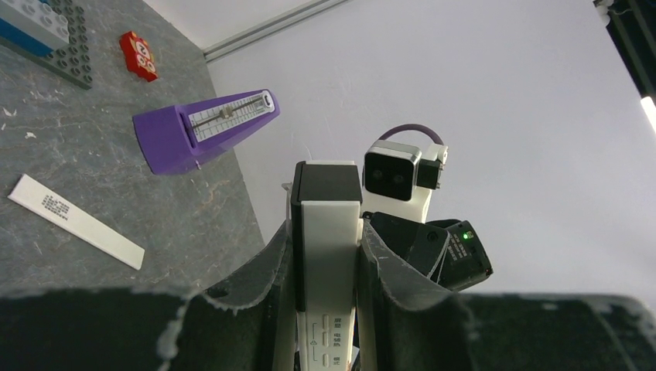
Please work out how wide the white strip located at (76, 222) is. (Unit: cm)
About 2.6cm across.

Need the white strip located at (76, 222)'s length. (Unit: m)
Maybe 0.149m.

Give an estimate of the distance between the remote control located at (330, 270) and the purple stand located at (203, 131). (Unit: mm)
My estimate is 441mm.

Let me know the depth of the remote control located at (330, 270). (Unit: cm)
Close to 11.8cm.

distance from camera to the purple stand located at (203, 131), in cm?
Looks like 49.8cm.

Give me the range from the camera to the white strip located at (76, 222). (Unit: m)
Roughly 0.334m from the viewpoint.

